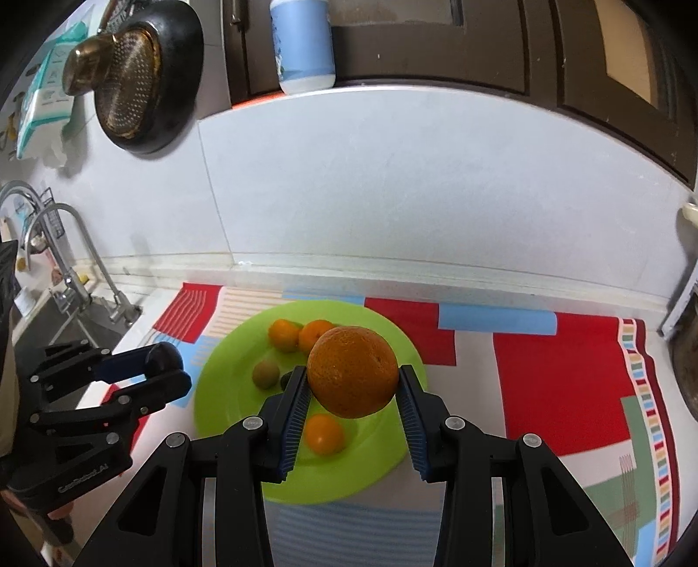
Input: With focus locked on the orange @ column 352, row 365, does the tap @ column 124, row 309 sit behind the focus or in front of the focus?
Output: Behind the focus
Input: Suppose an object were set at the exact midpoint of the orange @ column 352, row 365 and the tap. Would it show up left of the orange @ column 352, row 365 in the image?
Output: Yes
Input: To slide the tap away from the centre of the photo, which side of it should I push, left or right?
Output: Right
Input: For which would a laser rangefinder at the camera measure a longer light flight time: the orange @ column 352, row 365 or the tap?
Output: The tap
